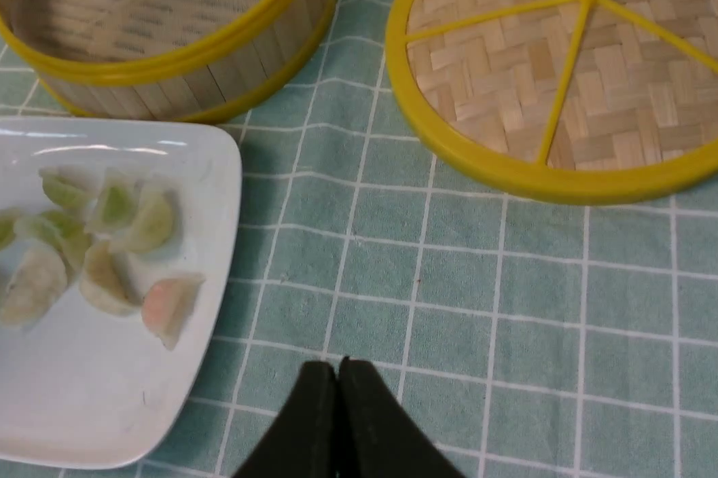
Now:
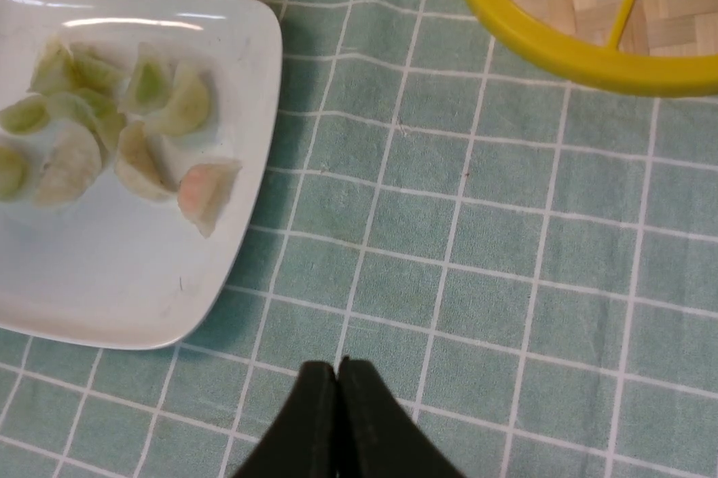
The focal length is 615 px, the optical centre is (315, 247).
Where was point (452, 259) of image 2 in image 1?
[409, 363]
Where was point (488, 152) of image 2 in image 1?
[437, 259]
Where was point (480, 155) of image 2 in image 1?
[430, 262]
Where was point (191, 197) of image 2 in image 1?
[155, 310]
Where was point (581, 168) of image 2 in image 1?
[523, 272]
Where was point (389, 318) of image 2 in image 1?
hidden
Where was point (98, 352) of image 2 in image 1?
[60, 472]
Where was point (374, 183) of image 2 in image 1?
[332, 291]
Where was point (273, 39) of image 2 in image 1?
[233, 160]
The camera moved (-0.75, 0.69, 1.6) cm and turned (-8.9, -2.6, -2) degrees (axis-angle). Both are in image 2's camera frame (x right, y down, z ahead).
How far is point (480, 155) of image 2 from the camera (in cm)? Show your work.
Match in image 1: (430, 262)
Lens distortion: small
Corrected for the turn = (430, 262) rotated by (8.9, 2.6, 2) degrees = (461, 170)
Shift in x = 461 - 480 = -19 px
Pixels from centre = 461 - 315 = 146 px
Depth = (focal length · move right - pixels from centre · move ahead) / shift = (615 · (-0.75) - 146 · 1.6) / (-19) = (-461.25 - 233.6) / (-19) = -694.85 / (-19) = 36.6 cm
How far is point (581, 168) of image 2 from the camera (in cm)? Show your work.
Match in image 1: (523, 272)
Lens distortion: small
Corrected for the turn = (523, 272) rotated by (8.9, 2.6, 2) degrees = (556, 184)
Shift in x = 556 - 581 = -25 px
Pixels from centre = 556 - 315 = 241 px
Depth = (focal length · move right - pixels from centre · move ahead) / shift = (615 · (-0.75) - 241 · 1.6) / (-25) = (-461.25 - 385.6) / (-25) = -846.85 / (-25) = 33.9 cm
